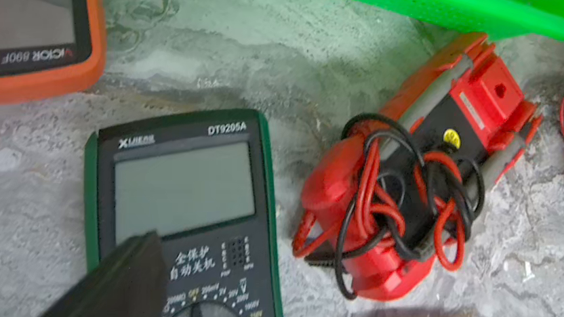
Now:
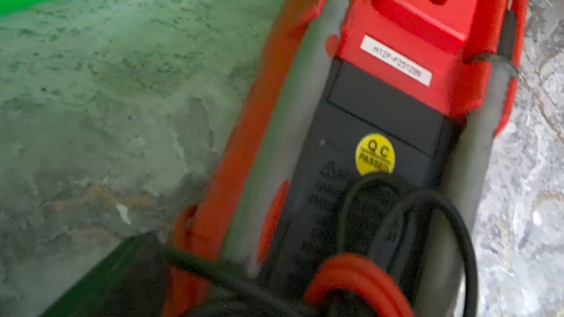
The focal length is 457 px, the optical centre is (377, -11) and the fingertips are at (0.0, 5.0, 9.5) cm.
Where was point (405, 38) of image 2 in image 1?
[478, 103]
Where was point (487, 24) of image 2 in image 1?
[516, 119]
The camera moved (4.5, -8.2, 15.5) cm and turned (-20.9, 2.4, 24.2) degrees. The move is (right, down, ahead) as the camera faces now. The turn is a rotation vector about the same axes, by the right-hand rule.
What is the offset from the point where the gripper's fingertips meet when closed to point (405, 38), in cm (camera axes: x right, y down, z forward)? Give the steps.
Match in image 1: (478, 103)
Lens distortion: small
With the camera's turn undone = (478, 103) rotated by (20.9, -2.4, -24.2) degrees = (460, -108)
Disparity in y = -108 - 38 = -146 px
Pixels from centre = -108 - (-11) = -97 px
Depth = (focal length * move down - pixels from centre * move ahead) / disparity = (457 * (-8.2) - (-97) * 15.5) / (-146) = (-3747.4 - (-1503.5)) / (-146) = -2243.9 / (-146) = 15.4 cm
Right of the camera = (x - centre x) * depth / focal length = (405 - 377) * 15.4 / 457 = 0.9 cm
Down from the camera = (y - centre y) * depth / focal length = (38 - (-11)) * 15.4 / 457 = 1.7 cm
From the fingertips = (right, down, depth) - fingertips = (0.9, 1.7, 15.4) - (0.0, 5.0, 9.5) = (0.9, -3.3, 5.9) cm
Would closing now pinch that exact spot? no
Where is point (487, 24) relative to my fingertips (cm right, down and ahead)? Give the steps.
Match in image 1: (516, 119)
Lens distortion: small, but non-square pixels can throw off triangulation
Depth ~ 15.2 cm
Right of the camera = (x - centre x) * depth / focal length = (487 - 377) * 15.2 / 457 = 3.7 cm
Down from the camera = (y - centre y) * depth / focal length = (24 - (-11)) * 15.2 / 457 = 1.2 cm
From the fingertips = (right, down, depth) - fingertips = (3.7, 1.2, 15.2) - (0.0, 5.0, 9.5) = (3.7, -3.8, 5.7) cm
Would closing now pinch that exact spot? no
